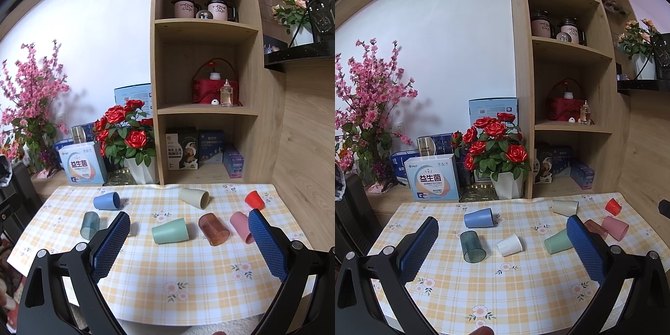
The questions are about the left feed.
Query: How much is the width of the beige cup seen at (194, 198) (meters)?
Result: About 0.067 m.
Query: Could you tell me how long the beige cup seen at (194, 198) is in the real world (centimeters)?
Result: I'd guess 12.4 cm.
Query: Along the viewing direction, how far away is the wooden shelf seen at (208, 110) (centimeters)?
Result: It's roughly 57.1 cm from the lens.
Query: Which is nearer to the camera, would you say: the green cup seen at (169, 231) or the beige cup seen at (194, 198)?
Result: The green cup is closer to the camera.
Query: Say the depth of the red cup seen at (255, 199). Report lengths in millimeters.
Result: Approximately 567 mm.
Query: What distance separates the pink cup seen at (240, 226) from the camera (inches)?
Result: That's 18.1 in.
